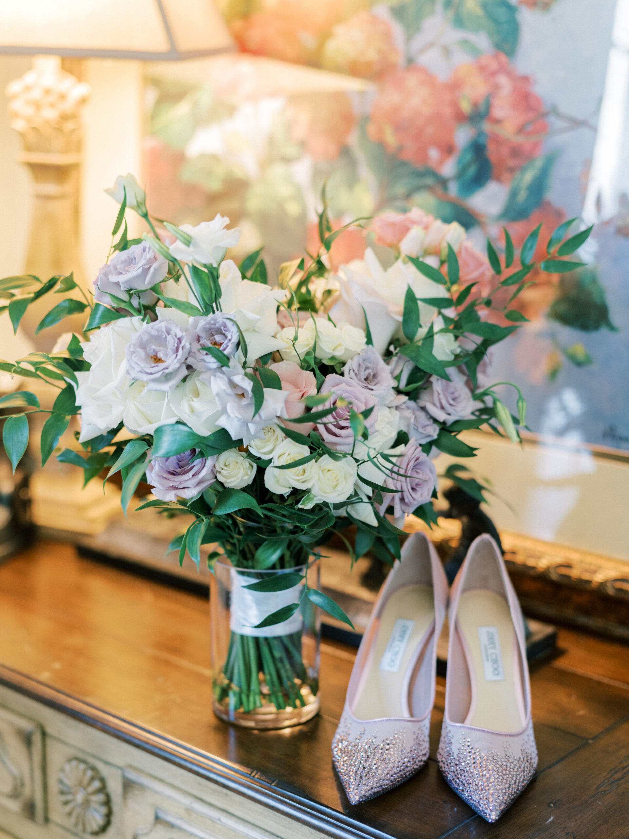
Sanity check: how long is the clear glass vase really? About 13.2 cm
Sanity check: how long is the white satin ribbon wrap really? About 6.1 cm
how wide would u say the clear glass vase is About 9.1 cm
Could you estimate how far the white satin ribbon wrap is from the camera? About 105.8 cm
